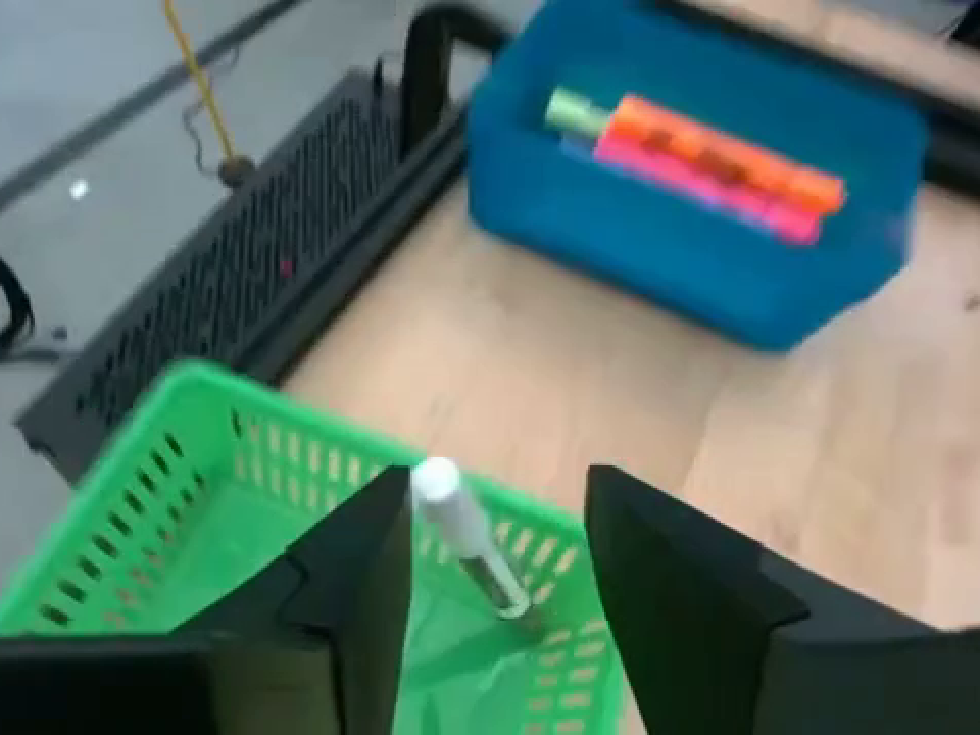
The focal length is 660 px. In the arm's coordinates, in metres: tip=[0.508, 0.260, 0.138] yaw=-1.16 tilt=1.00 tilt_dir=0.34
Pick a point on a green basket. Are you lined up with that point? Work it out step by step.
Green basket: pixel (229, 466)
Spot straight below the gripper: (423, 672)
Gap right in the picture ≈ -0.069 m
Gap up in the picture ≈ 0.060 m
Picture right, in the arm's axes = (cos(yaw), sin(yaw)) = (cos(-1.16), sin(-1.16)) = (0.399, -0.917)
Picture up, in the arm's axes = (-sin(yaw), cos(yaw)) = (0.917, 0.399)
Move = gap right × picture right + gap up × picture up = -0.069 × (0.399, -0.917) + 0.060 × (0.917, 0.399) = (0.027, 0.087) m
Goal = tip + move = (0.508, 0.260) + (0.027, 0.087) = (0.535, 0.347) m
Distance to move = √(0.027² + 0.087²) = 0.091 m
Lined up (within 0.02 m)? 0.091 ≥ 0.02, so no
